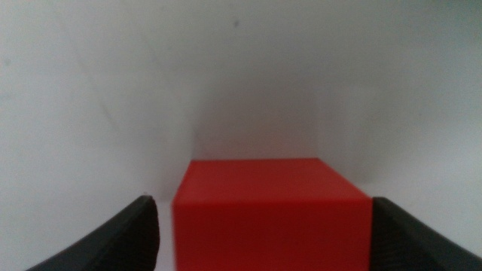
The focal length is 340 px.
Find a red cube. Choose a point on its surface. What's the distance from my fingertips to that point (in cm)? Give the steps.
Where the fingertips would meet: at (260, 225), depth ≈ 11.9 cm
Red cube: at (272, 214), depth ≈ 9.2 cm
Forward = object depth - fingertip depth = 9.2 - 11.9 = -2.7 cm
Right of the fingertips ≈ 0.2 cm
Down from the fingertips ≈ -1.0 cm
Distance = √(forward² + right² + down²) = √((-2.7)² + 0.2² + (-1.0)²) = 2.9 cm
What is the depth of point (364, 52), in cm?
12.9
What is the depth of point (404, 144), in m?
0.137
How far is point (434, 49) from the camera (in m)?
0.131
